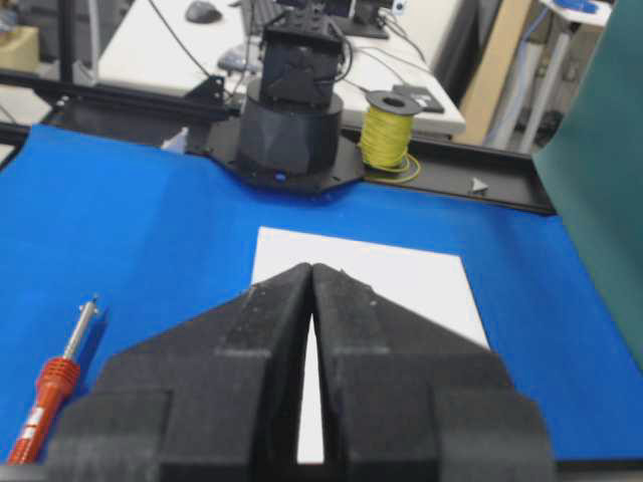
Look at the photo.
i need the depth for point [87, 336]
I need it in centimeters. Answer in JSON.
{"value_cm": 45.0}

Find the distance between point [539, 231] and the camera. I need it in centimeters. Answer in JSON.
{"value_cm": 70.1}

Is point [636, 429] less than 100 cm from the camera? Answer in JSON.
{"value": true}

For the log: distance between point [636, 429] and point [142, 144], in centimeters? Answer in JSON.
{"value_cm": 56.3}

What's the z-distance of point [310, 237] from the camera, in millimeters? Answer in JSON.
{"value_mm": 606}

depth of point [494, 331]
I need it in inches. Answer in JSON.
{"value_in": 21.2}

